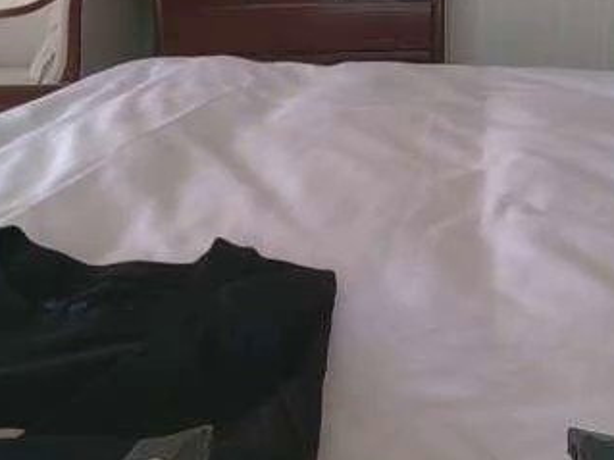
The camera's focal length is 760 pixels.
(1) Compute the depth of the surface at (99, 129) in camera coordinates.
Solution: It's roughly 91.9 centimetres from the lens.
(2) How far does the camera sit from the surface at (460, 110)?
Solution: Close to 99.2 centimetres.
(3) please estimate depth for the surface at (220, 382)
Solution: Estimated at 37.9 centimetres.
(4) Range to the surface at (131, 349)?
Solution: It's 41.3 centimetres away.
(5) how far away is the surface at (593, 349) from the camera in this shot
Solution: Depth: 40.1 centimetres.
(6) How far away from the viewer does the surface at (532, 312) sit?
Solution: I'd estimate 44.7 centimetres.
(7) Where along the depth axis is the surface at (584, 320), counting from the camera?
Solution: Looks like 43.2 centimetres.
